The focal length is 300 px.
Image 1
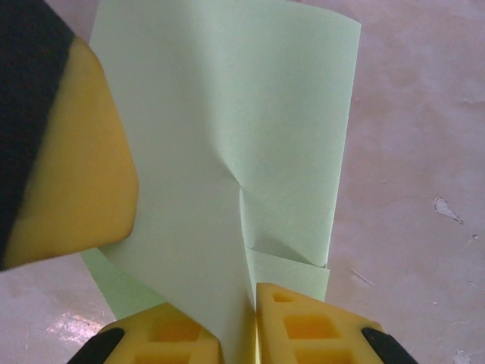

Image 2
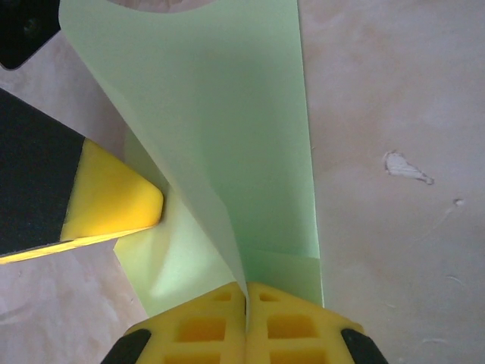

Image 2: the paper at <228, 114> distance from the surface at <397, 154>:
0.059 metres.
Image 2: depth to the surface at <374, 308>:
0.076 metres.
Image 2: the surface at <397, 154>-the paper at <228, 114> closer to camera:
The surface at <397, 154>.
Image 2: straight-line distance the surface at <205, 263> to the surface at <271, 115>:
0.058 metres.
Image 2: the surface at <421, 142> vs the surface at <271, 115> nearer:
The surface at <421, 142>.
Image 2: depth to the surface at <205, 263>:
0.111 metres.
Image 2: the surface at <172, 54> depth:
0.129 metres.
